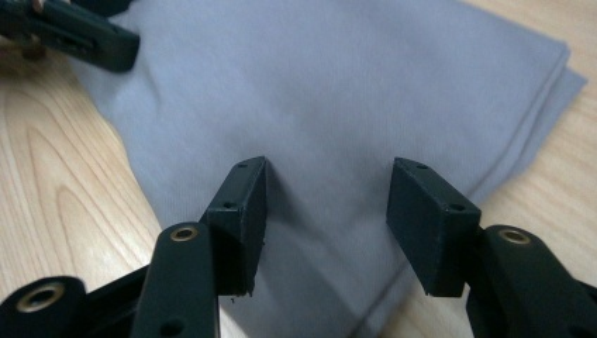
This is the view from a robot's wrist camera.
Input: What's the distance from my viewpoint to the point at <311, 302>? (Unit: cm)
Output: It's roughly 9.4 centimeters from the lens.
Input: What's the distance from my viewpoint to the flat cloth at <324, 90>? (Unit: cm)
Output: It's roughly 15.5 centimeters from the lens.
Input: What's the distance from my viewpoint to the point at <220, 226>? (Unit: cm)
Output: It's roughly 7.1 centimeters from the lens.
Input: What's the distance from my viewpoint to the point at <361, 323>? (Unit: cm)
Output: It's roughly 8.9 centimeters from the lens.
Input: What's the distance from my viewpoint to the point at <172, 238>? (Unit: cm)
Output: It's roughly 6.6 centimeters from the lens.
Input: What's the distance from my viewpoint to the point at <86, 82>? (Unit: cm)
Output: It's roughly 17.6 centimeters from the lens.
